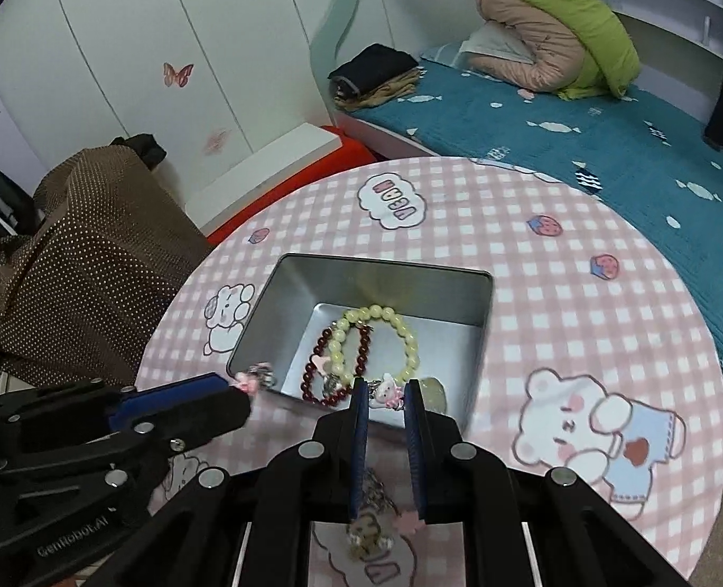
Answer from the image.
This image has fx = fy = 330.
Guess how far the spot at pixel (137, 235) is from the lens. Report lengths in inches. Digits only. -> 24.6
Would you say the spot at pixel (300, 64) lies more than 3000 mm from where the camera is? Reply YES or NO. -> NO
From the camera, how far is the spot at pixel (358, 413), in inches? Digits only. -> 3.8
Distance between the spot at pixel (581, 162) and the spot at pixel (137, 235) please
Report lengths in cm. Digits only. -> 112.5
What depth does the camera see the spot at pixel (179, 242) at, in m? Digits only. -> 0.822
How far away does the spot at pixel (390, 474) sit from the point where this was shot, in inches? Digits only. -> 7.4
